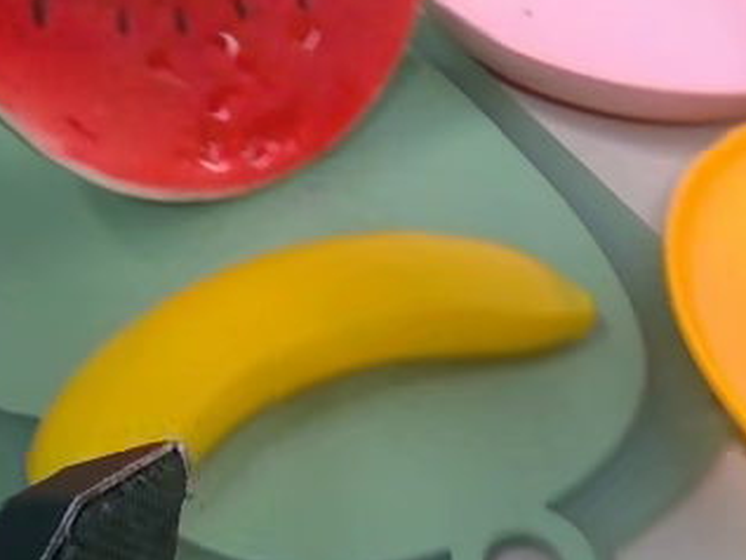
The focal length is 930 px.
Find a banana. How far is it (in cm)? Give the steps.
Pixel: (292, 318)
Edge pixels: (43, 417), (536, 259)
Apparent size = sqrt((536 - 43)^2 + (417 - 259)^2) = 518 px
Actual size ≈ 12.8 cm
Depth = focal length * actual size / apparent size = 930 * 12.8 / 518 = 23.0 cm
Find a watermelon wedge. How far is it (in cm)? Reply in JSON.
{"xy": [187, 48], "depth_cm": 25.5}
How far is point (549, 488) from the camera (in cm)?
22.7
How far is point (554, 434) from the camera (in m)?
0.238
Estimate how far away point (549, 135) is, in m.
0.322
